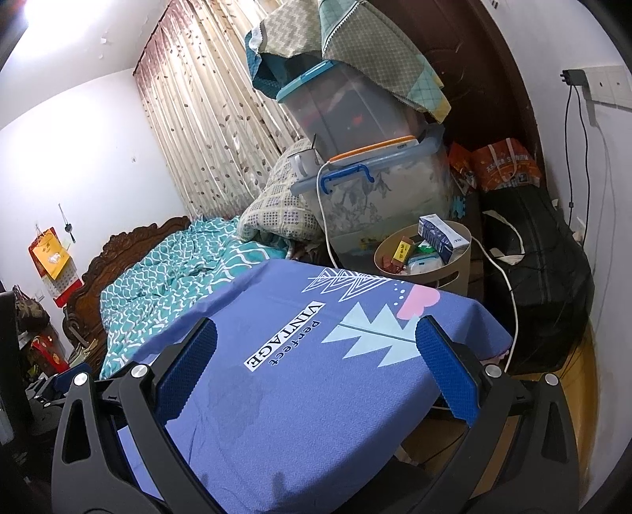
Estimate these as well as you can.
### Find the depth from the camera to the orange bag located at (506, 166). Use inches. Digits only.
33.6

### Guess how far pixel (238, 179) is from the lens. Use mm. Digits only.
1782

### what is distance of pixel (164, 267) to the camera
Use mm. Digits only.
1734

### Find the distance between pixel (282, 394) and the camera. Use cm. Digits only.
27.0

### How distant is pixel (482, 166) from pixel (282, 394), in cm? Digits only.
124.9

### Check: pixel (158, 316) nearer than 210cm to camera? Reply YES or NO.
YES.

